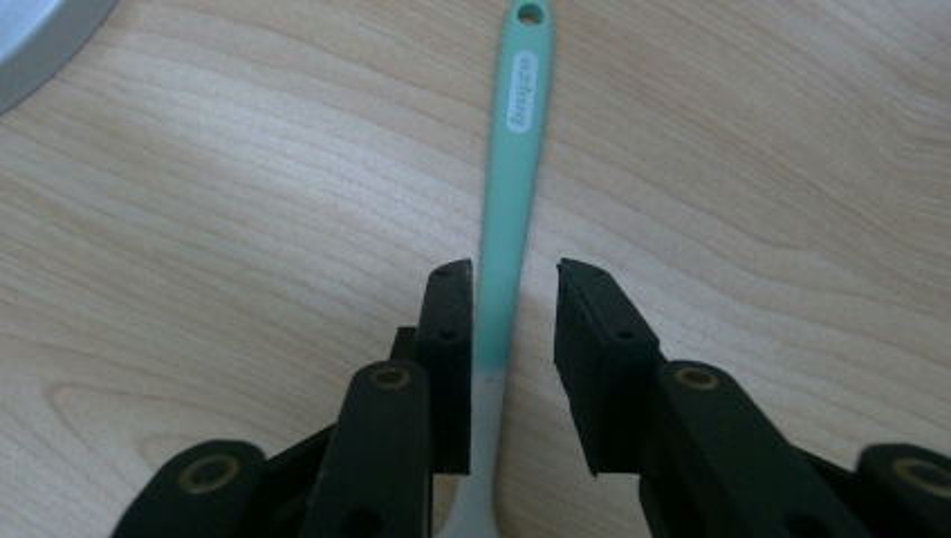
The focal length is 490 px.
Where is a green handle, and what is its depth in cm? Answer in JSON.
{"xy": [523, 77], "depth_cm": 13.9}
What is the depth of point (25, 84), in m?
0.14
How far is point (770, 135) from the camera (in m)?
0.14
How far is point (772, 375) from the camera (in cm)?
13.6
